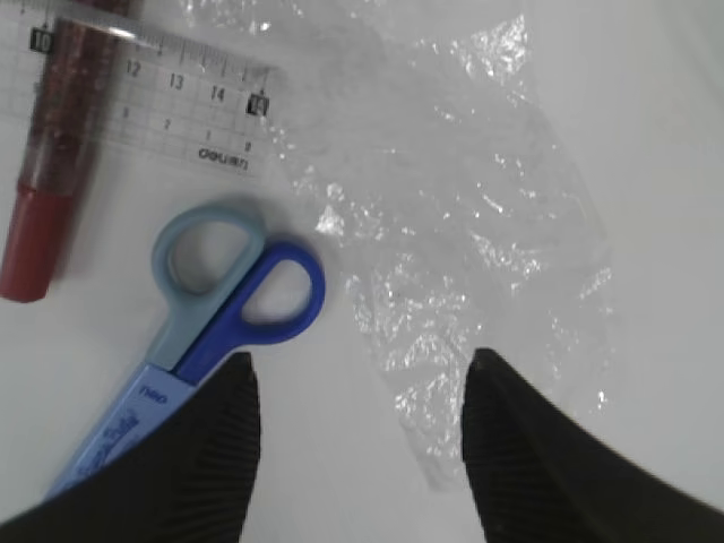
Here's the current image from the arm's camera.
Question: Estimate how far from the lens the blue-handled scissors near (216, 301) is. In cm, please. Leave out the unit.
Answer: 16.7

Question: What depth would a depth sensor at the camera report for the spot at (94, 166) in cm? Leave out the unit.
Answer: 15.4

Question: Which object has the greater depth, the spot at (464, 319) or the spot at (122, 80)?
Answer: spot at (464, 319)

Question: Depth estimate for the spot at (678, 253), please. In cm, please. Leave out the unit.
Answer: 19.6

